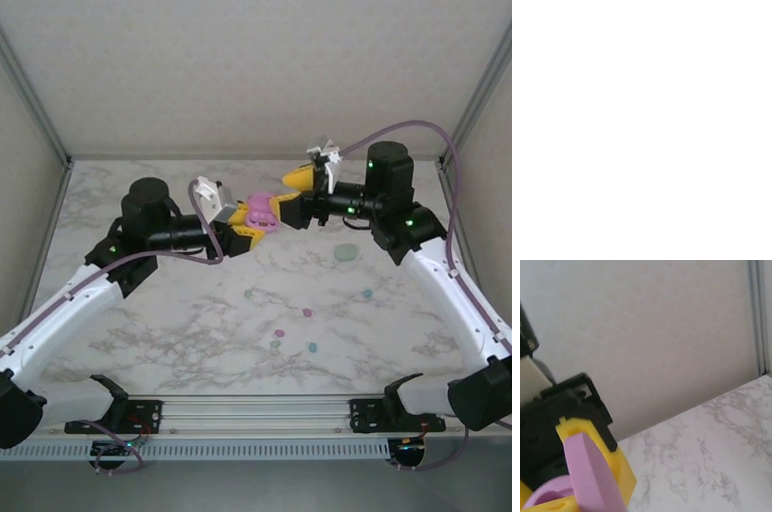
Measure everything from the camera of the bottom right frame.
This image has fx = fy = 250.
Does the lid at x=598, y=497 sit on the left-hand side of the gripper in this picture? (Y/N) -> Y
